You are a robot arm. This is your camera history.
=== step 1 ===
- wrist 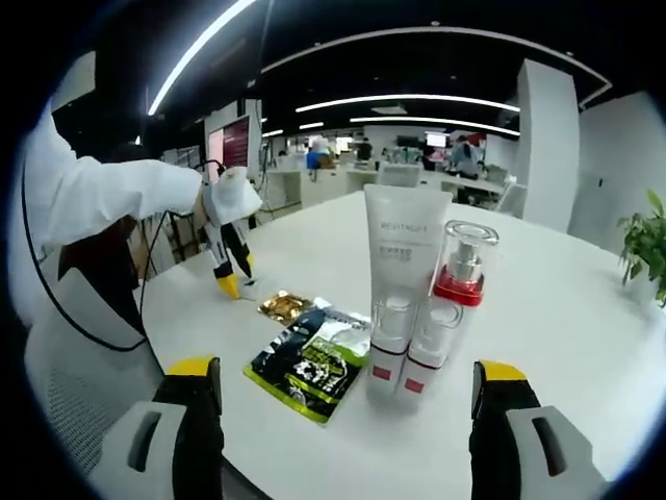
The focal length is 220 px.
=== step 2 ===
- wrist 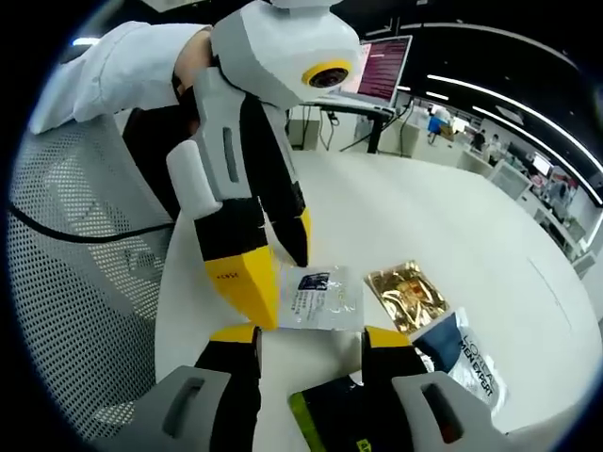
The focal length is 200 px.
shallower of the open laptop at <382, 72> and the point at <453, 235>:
The point at <453, 235>
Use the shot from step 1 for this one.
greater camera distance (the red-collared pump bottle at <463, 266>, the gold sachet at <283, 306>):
The gold sachet
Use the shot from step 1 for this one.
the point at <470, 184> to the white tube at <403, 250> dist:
246.8 centimeters
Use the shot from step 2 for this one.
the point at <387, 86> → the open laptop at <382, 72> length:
6.5 centimeters
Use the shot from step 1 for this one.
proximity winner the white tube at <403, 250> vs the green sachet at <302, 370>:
The white tube
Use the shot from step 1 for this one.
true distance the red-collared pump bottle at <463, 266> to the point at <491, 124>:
582.8 centimeters
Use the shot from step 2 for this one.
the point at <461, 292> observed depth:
15.8 centimeters
